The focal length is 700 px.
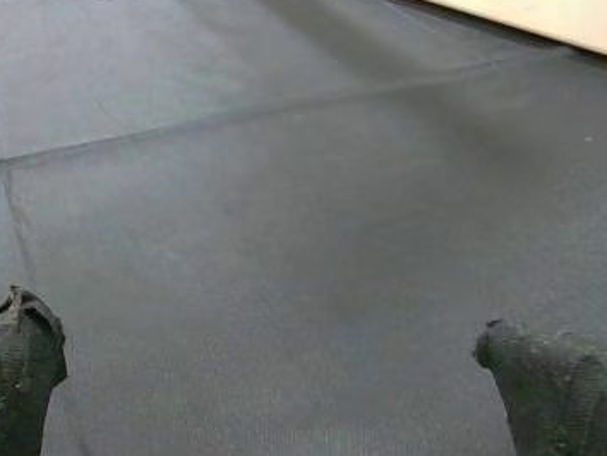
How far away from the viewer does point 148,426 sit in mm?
163

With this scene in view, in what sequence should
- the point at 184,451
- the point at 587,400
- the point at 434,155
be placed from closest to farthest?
1. the point at 587,400
2. the point at 184,451
3. the point at 434,155

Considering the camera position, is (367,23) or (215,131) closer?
(215,131)

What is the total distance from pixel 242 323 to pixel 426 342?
51 mm

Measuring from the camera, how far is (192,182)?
25.4cm

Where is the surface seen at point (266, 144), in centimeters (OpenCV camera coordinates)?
(-1.5, -3.3, 27.9)

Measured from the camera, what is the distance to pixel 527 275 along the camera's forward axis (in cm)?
21.9

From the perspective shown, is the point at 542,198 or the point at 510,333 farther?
the point at 542,198

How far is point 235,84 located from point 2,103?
10.5cm

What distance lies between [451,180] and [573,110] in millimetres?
87

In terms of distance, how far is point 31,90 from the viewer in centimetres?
30.8

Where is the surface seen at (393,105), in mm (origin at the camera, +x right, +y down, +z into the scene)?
(39, -53, 312)

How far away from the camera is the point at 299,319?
0.645 ft

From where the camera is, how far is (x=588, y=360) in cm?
8.3

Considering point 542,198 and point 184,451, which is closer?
point 184,451

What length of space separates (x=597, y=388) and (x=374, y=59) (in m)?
0.289

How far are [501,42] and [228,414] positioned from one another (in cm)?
28.0

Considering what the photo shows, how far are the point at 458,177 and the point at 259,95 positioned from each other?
101 millimetres

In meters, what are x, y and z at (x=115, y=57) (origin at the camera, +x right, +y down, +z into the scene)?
(-0.094, -0.085, 0.342)

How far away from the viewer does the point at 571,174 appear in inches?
10.61

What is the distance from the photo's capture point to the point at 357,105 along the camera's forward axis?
310 millimetres

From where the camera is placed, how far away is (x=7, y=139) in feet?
0.891

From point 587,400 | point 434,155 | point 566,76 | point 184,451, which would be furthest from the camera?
point 566,76
